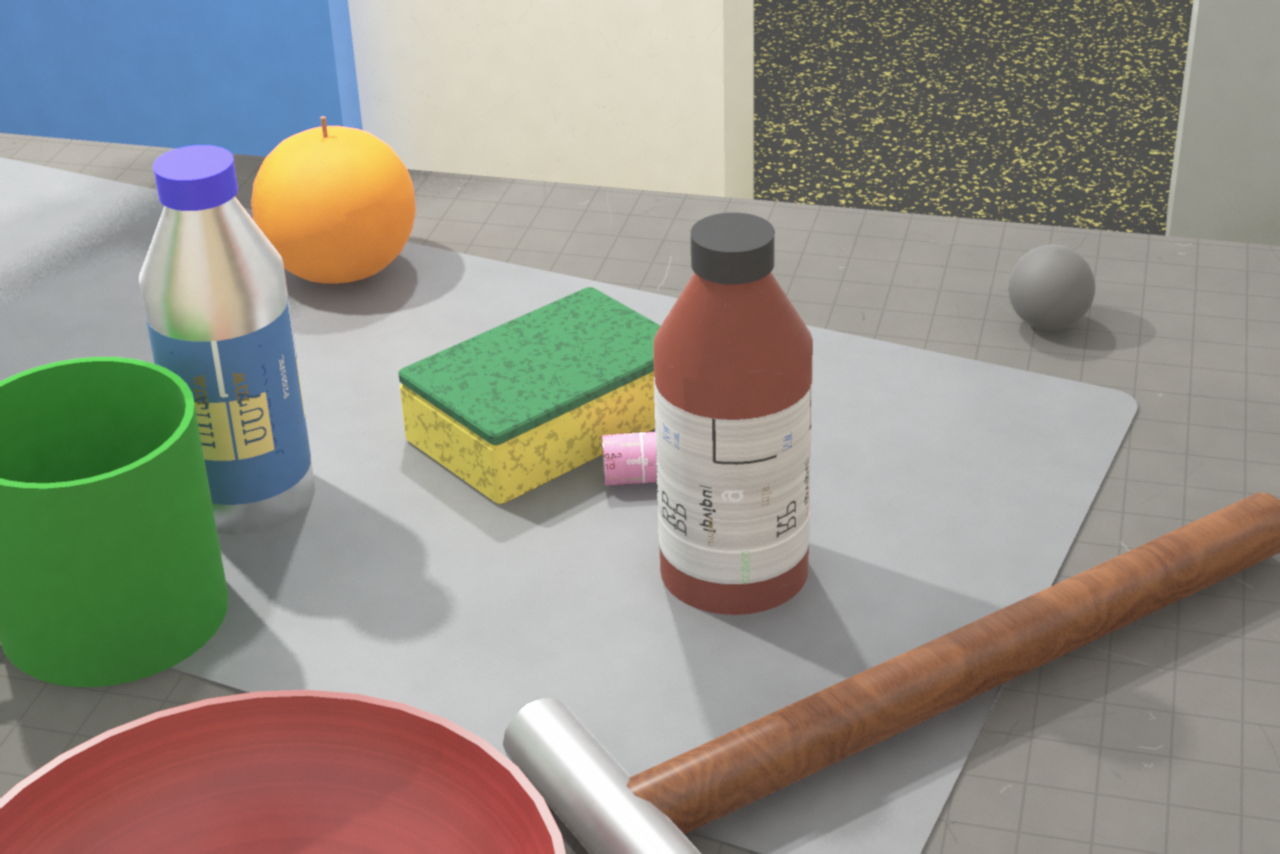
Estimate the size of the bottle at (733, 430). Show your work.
Physical span ≈ 15.7 cm
Opposite edges: (733, 212), (733, 614)
Span in pixels = 614 - 212 = 402 px
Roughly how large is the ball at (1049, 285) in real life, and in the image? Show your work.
Physical span ≈ 3.9 cm
Opposite edges: (1013, 268), (1090, 306)
Span in pixels = √((1090 - 1013)² + (306 - 268)²) = 86 px
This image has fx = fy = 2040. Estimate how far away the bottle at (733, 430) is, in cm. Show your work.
Depth = focal length × physical span / span in pixels = 2040 × 15.7 / 402 = 79.7 cm
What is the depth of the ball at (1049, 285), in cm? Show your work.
Depth = focal length × physical span / span in pixels = 2040 × 3.9 / 86 = 92.5 cm
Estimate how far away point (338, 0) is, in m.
2.388
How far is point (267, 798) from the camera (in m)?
0.675
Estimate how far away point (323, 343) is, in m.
0.961
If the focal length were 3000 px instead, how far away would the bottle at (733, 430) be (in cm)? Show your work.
Depth = focal length × physical span / span in pixels = 3000 × 15.7 / 402 = 117.2 cm
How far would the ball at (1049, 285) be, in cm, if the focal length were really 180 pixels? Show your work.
Depth = focal length × physical span / span in pixels = 180 × 3.9 / 86 = 8.2 cm
